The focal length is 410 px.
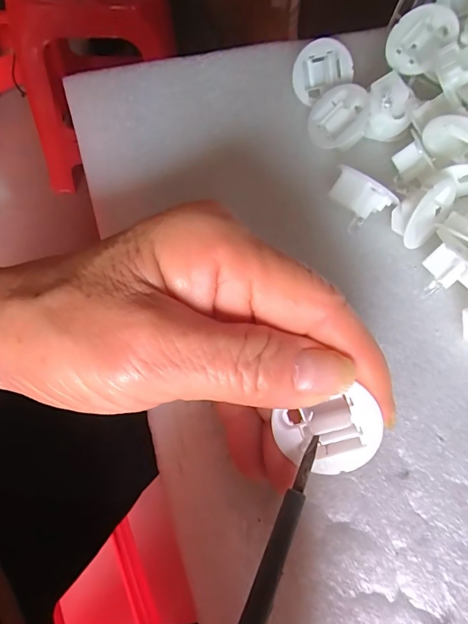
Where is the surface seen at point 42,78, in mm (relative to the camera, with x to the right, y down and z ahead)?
(-536, -652, 1135)

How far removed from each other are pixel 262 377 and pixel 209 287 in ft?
0.09

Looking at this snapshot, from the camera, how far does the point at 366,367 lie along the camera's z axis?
12.0 cm

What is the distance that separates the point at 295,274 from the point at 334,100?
0.479 feet

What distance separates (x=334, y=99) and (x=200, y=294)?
15.9 cm

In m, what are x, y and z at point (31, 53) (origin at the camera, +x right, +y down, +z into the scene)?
(-0.511, -0.653, 1.026)

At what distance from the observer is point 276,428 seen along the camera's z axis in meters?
0.13

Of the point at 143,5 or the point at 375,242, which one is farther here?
the point at 143,5

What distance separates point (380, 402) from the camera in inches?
4.88

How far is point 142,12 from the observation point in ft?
2.72

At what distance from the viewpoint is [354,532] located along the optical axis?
14.0 centimetres

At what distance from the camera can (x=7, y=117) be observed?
1.42m

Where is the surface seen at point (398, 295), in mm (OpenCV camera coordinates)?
(74, -7, 183)

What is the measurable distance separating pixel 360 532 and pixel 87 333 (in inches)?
4.49

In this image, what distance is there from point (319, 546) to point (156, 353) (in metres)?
0.09

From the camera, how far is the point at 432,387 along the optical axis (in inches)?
6.44

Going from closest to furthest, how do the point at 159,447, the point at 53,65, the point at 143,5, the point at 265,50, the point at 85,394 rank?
the point at 85,394
the point at 159,447
the point at 265,50
the point at 143,5
the point at 53,65

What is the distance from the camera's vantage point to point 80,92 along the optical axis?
23.2 centimetres

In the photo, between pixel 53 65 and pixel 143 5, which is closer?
pixel 143 5

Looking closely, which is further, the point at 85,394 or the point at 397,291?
the point at 397,291

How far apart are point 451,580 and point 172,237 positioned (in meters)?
0.14

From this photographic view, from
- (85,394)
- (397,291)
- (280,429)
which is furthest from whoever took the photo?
(397,291)

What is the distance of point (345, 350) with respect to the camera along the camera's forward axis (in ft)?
0.39
